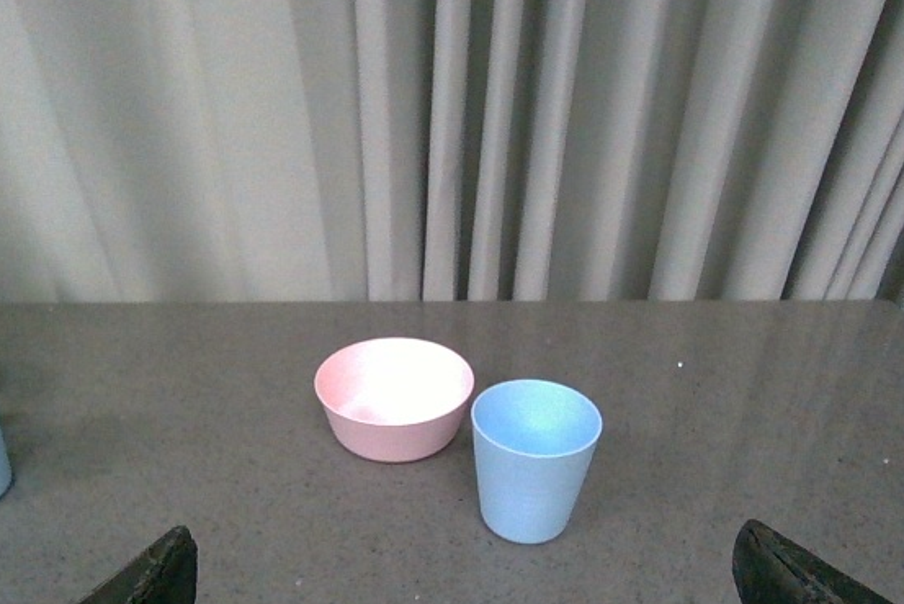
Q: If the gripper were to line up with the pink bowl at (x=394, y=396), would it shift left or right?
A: Left.
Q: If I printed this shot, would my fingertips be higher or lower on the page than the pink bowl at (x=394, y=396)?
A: Lower.
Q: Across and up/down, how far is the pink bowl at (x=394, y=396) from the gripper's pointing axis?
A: 0.8 inches to the left / 8.0 inches down.
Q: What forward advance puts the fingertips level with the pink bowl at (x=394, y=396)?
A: Approximately 15.6 inches.
